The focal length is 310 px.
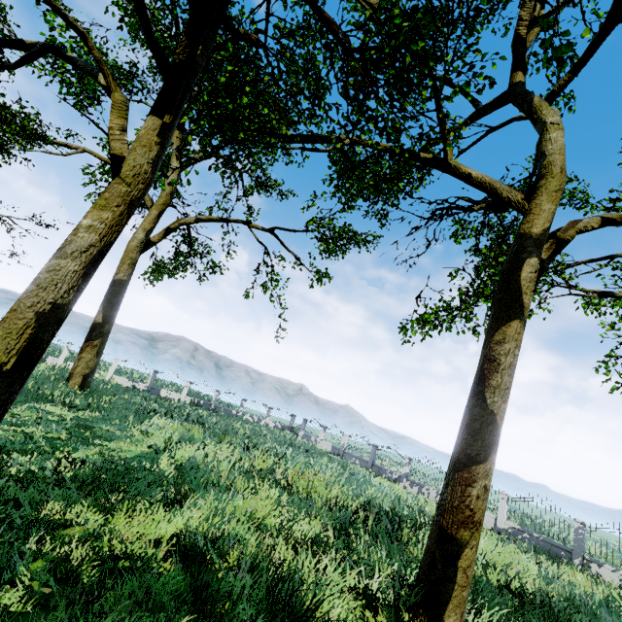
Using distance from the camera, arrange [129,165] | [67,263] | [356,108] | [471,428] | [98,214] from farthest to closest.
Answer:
[356,108]
[471,428]
[129,165]
[98,214]
[67,263]

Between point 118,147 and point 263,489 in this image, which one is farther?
point 263,489

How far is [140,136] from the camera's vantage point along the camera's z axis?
6.20m

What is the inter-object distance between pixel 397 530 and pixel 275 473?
4.85 m

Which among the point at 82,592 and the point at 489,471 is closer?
the point at 82,592

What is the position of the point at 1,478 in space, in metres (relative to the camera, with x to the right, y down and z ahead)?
(-5.94, 3.22, 5.96)

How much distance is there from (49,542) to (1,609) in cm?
149

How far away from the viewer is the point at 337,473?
1586 centimetres

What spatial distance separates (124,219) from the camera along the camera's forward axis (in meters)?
5.78

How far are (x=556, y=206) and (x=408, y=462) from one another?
19.8 metres

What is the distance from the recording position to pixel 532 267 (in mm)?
7203

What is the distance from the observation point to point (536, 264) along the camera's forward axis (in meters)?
7.29

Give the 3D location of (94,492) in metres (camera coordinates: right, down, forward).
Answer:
(-4.60, 3.86, 6.62)

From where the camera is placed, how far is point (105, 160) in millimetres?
22547

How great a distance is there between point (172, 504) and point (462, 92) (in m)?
11.9

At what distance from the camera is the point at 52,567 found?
4.05 meters

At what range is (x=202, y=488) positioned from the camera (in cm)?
846

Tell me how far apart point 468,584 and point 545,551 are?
46.7 feet

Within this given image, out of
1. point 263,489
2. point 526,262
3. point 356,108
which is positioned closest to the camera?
point 526,262

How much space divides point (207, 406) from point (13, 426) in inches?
835

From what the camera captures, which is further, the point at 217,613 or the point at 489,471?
the point at 489,471

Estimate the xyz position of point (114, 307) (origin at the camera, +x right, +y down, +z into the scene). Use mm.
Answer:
(-11529, -199, 18219)

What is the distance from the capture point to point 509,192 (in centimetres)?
855
